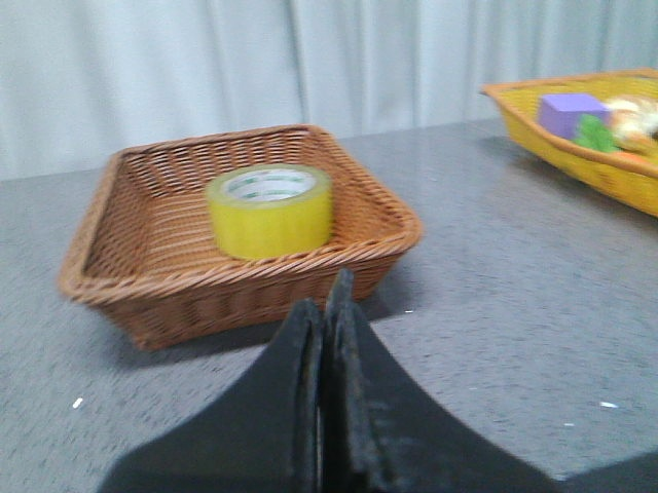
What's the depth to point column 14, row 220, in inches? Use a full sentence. Point column 14, row 220 lies at roughly 23.2 in from the camera.
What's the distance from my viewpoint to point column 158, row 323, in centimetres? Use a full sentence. The estimated depth of point column 158, row 323 from the camera is 32.8 cm.
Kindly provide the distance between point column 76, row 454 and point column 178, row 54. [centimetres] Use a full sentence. The segment joining point column 76, row 454 and point column 178, row 54 has a length of 57.1 cm.
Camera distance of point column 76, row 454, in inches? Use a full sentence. Point column 76, row 454 is at a depth of 10.7 in.
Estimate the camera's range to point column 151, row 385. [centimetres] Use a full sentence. The depth of point column 151, row 385 is 31.7 cm.
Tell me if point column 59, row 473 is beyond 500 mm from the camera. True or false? False.
